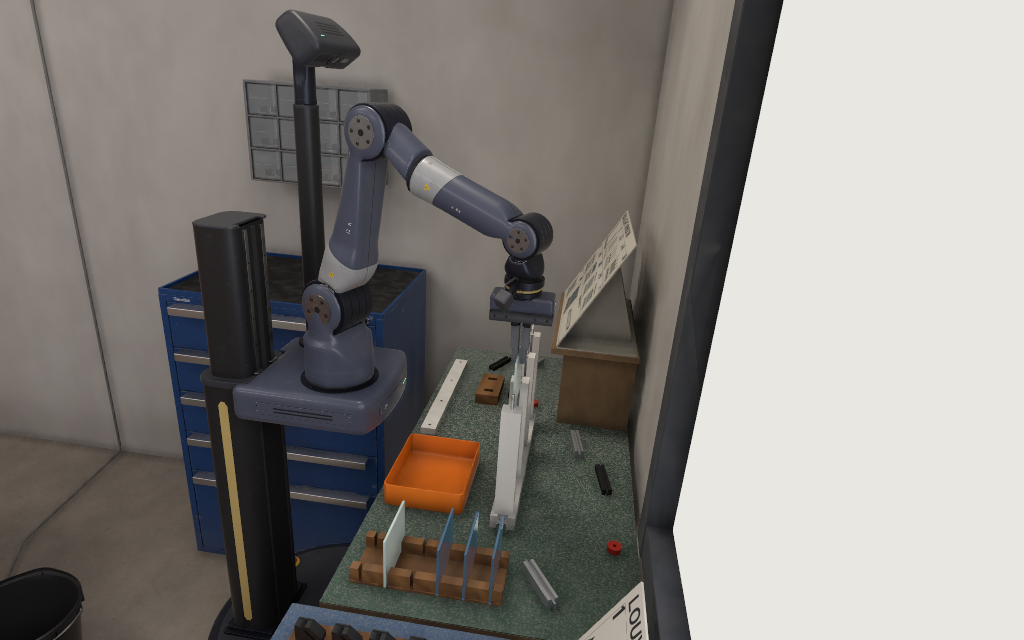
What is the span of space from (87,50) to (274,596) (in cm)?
185.9

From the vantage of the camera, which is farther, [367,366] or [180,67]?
[180,67]

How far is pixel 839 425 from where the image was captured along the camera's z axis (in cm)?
37.4

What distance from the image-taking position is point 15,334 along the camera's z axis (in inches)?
96.62

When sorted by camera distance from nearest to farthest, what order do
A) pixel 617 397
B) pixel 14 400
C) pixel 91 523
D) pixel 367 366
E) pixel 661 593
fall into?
pixel 661 593, pixel 367 366, pixel 617 397, pixel 91 523, pixel 14 400

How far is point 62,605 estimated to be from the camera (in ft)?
5.486

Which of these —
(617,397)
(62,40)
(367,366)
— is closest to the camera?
(367,366)

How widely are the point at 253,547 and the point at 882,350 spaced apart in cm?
144.5

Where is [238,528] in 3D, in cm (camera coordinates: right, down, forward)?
(-63.5, 48.4, 139.1)

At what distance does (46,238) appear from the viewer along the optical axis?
2275 mm

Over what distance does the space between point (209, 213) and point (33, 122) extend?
2.240 feet

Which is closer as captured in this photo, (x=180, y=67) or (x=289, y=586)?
(x=289, y=586)

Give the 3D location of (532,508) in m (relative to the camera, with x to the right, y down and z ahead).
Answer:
(0.041, 0.381, 1.210)

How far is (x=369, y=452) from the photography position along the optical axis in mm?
1850

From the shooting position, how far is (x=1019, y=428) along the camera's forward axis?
0.227 metres

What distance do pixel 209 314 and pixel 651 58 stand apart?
1.401 meters

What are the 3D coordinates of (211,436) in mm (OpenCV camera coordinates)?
(-658, 255, 1312)

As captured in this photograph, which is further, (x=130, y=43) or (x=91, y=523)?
(x=91, y=523)

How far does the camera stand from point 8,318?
243.0 cm

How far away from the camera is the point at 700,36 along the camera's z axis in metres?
1.169

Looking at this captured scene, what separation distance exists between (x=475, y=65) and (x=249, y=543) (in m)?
1.474

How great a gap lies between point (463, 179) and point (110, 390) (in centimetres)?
222.6

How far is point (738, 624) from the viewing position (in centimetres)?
52.0
